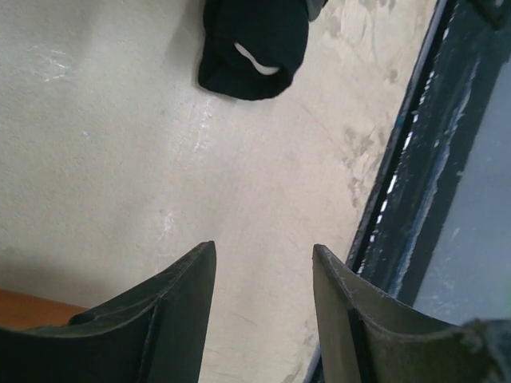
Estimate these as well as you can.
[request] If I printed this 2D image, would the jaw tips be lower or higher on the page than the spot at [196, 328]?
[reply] higher
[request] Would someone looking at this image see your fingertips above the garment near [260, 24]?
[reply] no
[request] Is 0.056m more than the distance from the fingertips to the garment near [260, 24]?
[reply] no
